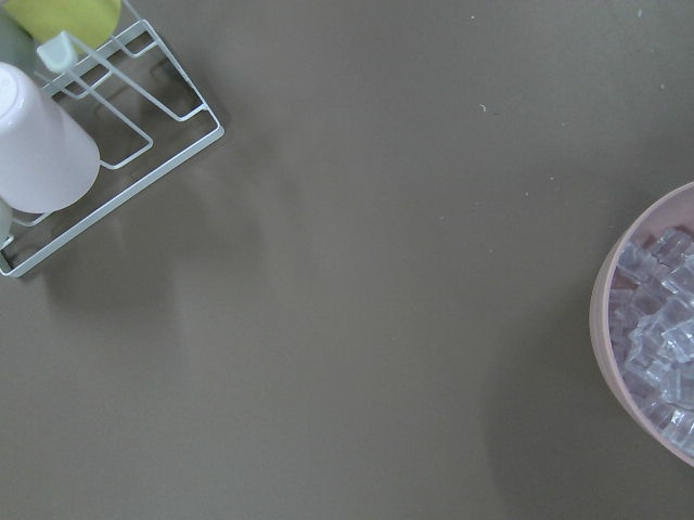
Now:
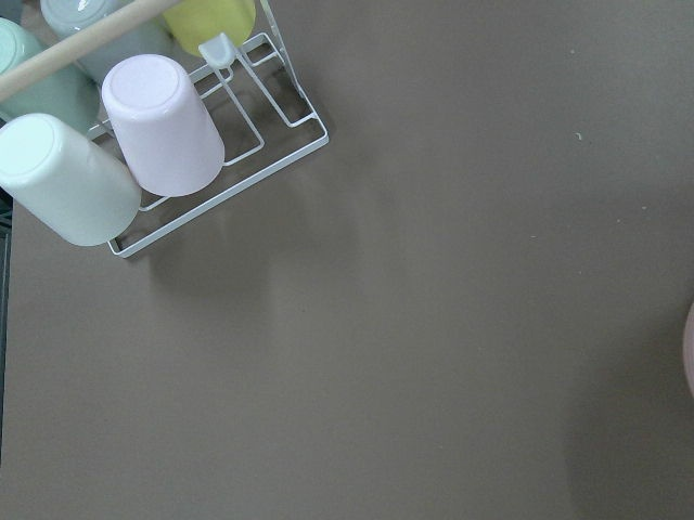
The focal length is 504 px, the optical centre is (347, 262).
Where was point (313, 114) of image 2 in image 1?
[204, 105]
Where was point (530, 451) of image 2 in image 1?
[451, 437]
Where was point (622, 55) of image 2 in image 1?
[524, 18]
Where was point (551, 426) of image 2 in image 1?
[470, 410]
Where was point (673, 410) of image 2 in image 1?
[589, 382]
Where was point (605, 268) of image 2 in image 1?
[516, 244]
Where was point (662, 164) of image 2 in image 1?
[568, 131]
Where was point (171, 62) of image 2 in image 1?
[9, 69]
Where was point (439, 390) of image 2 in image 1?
[356, 384]
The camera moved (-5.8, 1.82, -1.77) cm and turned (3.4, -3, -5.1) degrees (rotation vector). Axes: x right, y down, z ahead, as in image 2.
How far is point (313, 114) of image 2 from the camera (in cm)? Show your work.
Same point in image 1: (204, 105)
Lens distortion: small
Without the rotation = (204, 105) rotated by (-3.4, 3, 5.1) degrees = (247, 128)
Disparity in x = 247 - 313 = -66 px
Pixels from centre = 247 - 347 = -100 px
Depth = (focal length * move right - pixels from centre * move ahead) / disparity = (504 * (-5.8) - (-100) * (-1.77)) / (-66) = (-2923.2 - 177) / (-66) = -3100.2 / (-66) = 47.0 cm
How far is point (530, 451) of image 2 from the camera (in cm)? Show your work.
Same point in image 1: (451, 437)
Lens distortion: small
Without the rotation = (451, 437) rotated by (-3.4, 3, 5.1) degrees = (464, 484)
Disparity in x = 464 - 530 = -66 px
Pixels from centre = 464 - 347 = 117 px
Depth = (focal length * move right - pixels from centre * move ahead) / disparity = (504 * (-5.8) - 117 * (-1.77)) / (-66) = (-2923.2 - (-207.09)) / (-66) = -2716.11 / (-66) = 41.2 cm
